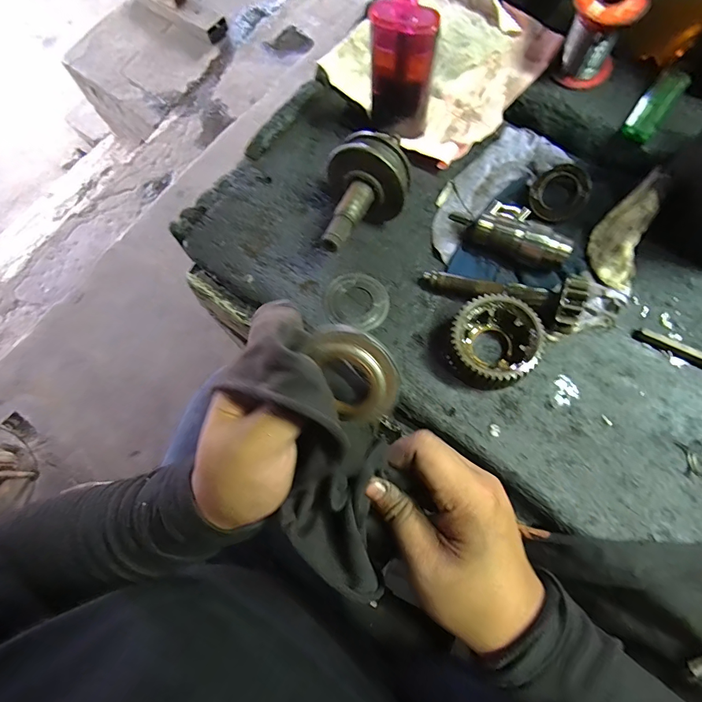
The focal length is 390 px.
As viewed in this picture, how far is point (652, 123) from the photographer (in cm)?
31.9

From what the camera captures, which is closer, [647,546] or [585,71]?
[647,546]

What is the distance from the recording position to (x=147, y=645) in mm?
192

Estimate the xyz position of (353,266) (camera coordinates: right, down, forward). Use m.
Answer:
(0.003, -0.068, 0.321)

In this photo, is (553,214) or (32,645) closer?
(32,645)

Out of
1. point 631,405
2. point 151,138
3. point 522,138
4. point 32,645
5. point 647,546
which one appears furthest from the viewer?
point 151,138

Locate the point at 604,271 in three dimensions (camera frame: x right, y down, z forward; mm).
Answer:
(188, -58, 288)

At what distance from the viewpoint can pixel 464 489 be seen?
184mm

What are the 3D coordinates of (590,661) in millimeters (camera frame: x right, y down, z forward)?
(111, 145, 171)

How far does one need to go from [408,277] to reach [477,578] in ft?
0.713

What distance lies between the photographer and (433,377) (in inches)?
11.36

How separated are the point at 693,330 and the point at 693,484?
0.113 m

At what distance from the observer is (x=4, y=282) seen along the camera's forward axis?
1.621 meters

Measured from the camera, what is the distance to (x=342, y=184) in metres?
0.303

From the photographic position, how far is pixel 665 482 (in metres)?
0.254

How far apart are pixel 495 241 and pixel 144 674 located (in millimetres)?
332

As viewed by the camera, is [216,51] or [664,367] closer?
[664,367]

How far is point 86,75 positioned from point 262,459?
99.13 inches

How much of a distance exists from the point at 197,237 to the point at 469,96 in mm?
262

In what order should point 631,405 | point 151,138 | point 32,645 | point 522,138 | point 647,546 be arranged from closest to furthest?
point 32,645, point 647,546, point 631,405, point 522,138, point 151,138

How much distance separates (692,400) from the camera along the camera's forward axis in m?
0.270

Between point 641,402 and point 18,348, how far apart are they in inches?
64.34

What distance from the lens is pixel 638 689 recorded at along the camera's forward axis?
0.163 meters
